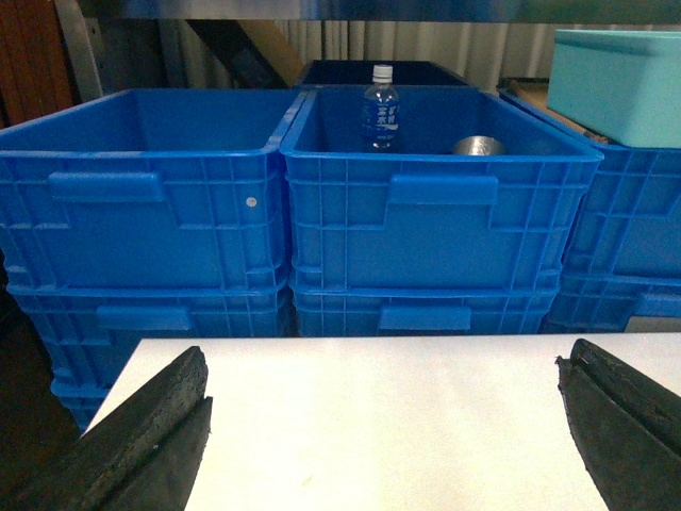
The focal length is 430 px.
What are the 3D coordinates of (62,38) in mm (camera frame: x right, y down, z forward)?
(-513, -406, 762)

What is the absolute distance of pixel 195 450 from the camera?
93mm

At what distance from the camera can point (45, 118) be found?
1.737 ft

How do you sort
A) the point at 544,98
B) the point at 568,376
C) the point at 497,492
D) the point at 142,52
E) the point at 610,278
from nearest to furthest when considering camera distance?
1. the point at 568,376
2. the point at 497,492
3. the point at 610,278
4. the point at 544,98
5. the point at 142,52

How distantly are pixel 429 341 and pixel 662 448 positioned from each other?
422mm

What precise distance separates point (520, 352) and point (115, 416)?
0.46m

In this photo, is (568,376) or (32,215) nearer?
(568,376)

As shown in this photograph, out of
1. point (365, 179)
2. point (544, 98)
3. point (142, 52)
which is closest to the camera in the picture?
point (365, 179)

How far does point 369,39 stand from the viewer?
69.70 inches

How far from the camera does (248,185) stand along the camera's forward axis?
413 mm

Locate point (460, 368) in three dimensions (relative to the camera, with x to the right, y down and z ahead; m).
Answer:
(0.116, 0.109, 0.454)

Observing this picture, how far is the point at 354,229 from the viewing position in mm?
441

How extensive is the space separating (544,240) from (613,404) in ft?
1.33

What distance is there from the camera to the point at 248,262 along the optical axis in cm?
45.8

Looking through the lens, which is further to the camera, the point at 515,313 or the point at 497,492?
the point at 515,313

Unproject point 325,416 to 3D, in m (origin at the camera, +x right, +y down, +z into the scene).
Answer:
(-0.024, 0.140, 0.399)

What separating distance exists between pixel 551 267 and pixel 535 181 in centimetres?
11.2

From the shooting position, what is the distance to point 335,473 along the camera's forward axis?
1.148 feet

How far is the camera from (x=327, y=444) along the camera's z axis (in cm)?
37.4

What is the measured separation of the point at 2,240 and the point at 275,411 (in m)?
0.34

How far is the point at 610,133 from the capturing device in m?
0.46

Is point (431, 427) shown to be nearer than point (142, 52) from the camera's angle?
Yes

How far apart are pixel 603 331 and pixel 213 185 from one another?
511mm
